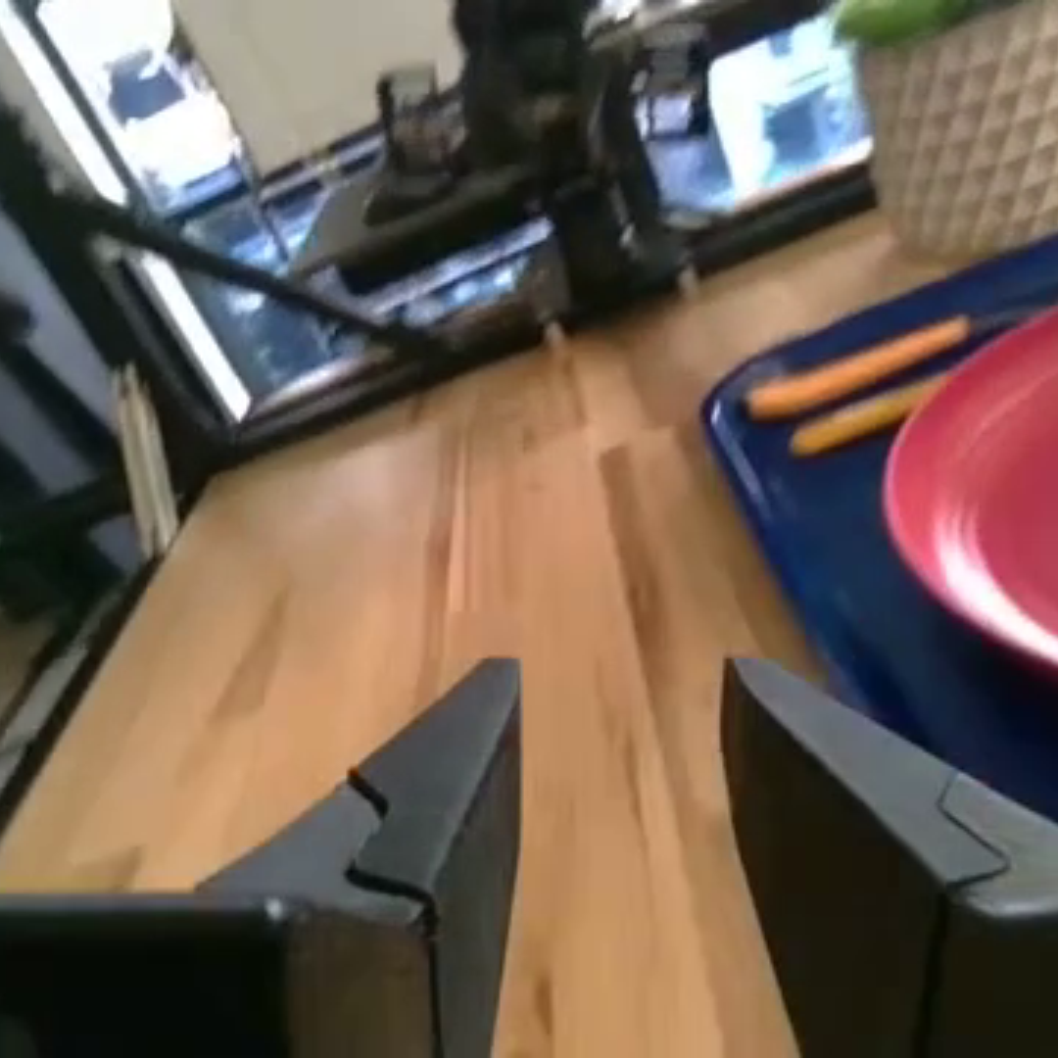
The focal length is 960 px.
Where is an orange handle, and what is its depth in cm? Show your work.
Pixel: (789, 395)
Edges: (747, 409), (967, 333)
Size in pixels = sqrt((967 - 747)^2 + (409 - 333)^2) = 233 px
Actual size ≈ 11.3 cm
Depth = focal length * actual size / size in pixels = 960 * 11.3 / 233 = 46.6 cm
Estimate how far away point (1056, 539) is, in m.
0.323
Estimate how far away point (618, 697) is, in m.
0.365
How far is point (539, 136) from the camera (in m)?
0.533
